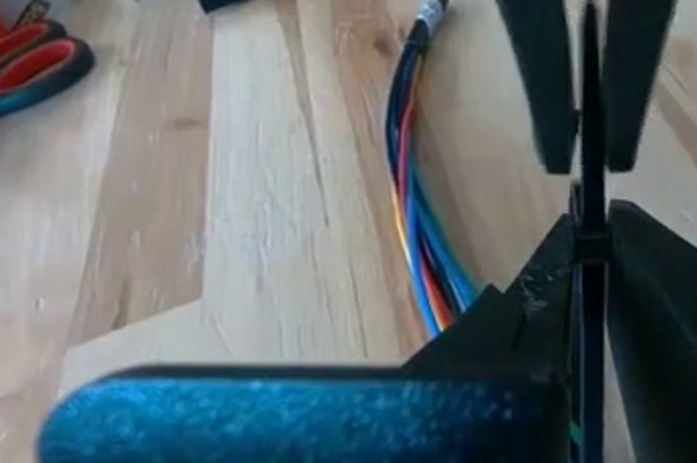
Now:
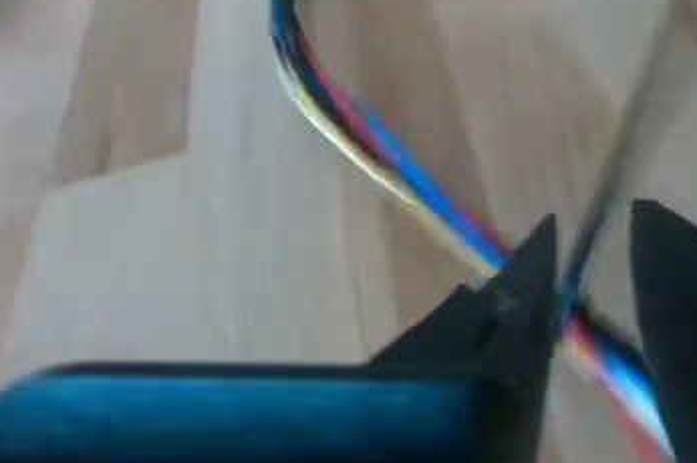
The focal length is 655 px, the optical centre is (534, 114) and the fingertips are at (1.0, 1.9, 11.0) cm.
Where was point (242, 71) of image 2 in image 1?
[254, 211]
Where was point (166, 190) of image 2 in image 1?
[186, 336]
